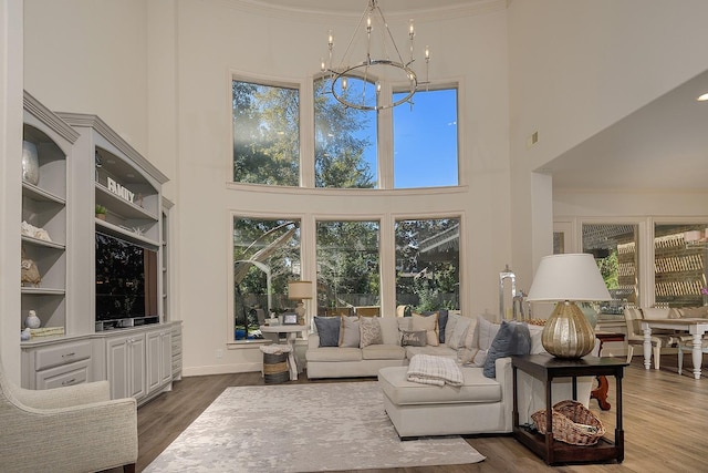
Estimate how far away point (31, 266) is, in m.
3.732
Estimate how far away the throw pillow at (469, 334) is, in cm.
591.8
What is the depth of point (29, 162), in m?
3.744
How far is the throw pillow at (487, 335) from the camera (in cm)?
497.3
